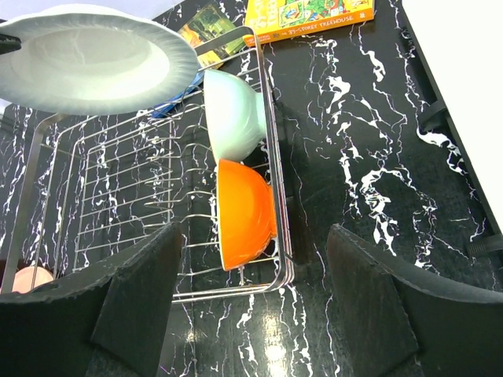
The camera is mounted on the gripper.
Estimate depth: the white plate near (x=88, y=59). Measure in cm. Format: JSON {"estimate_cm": 31.0}
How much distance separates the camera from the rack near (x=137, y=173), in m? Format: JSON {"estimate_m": 0.532}
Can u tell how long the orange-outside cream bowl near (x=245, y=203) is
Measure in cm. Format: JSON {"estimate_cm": 9.6}
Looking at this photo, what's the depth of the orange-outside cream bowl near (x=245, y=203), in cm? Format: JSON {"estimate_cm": 28.8}
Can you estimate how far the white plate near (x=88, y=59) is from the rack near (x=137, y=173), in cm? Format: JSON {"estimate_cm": 24.6}
